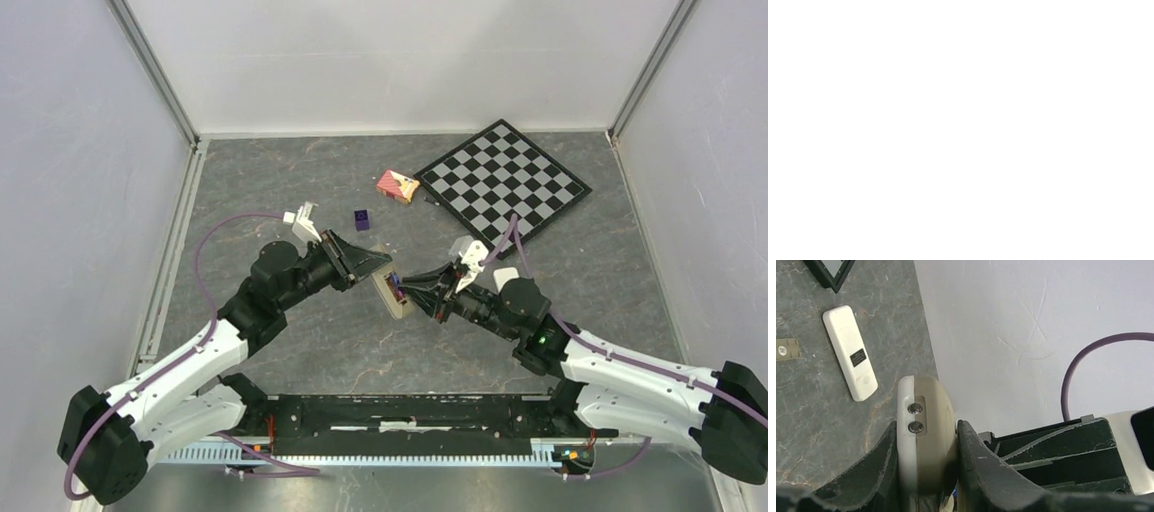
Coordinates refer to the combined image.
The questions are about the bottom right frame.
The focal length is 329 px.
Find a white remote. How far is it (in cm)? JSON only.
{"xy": [850, 352], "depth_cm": 45.7}
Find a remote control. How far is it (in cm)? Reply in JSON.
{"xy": [927, 420], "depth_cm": 11.2}
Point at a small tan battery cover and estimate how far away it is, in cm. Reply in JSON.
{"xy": [777, 350], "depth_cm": 36.0}
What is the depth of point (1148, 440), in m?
0.225
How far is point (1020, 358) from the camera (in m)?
0.751
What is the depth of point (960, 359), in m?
0.799
